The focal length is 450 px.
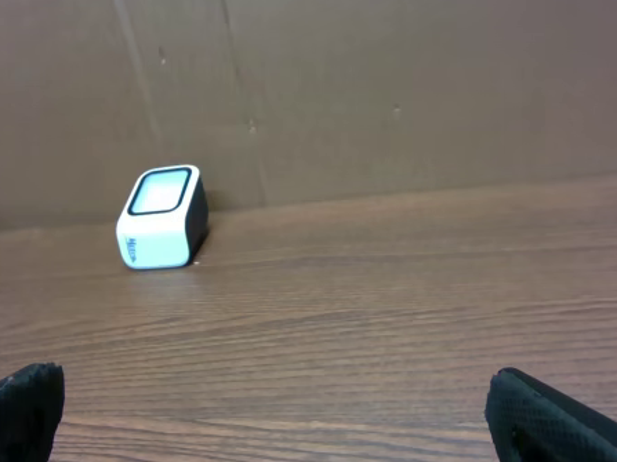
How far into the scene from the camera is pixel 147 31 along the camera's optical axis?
0.569 m

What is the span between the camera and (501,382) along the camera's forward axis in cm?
9.3

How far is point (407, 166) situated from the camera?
1.984ft

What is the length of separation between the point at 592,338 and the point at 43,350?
0.475 meters

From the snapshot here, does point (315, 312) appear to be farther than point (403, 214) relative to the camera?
No

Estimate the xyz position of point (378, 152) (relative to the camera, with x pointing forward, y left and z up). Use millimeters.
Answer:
(602, -92, 105)

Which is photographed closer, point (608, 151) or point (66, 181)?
point (608, 151)

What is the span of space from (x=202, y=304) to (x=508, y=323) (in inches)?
11.05

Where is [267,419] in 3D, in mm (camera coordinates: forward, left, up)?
(315, 30, -133)

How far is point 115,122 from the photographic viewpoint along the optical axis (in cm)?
63.2

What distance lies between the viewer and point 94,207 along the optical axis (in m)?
0.704

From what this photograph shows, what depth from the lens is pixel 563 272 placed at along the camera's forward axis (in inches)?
16.41

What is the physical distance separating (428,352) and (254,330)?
15.0cm

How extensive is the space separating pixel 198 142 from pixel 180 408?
1.310 feet

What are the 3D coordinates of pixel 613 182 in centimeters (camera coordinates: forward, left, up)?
(55.9, -36.5, 5.8)

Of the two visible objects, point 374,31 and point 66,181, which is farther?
point 66,181

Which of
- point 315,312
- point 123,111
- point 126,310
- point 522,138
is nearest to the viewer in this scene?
point 315,312

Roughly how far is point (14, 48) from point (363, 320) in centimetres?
61.3

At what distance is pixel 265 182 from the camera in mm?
643

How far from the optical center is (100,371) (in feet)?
1.254

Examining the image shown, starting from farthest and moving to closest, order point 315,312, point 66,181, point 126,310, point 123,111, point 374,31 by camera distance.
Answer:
point 66,181, point 123,111, point 374,31, point 126,310, point 315,312

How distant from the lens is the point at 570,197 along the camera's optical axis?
1.771 feet

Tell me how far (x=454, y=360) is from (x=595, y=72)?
39.9 centimetres
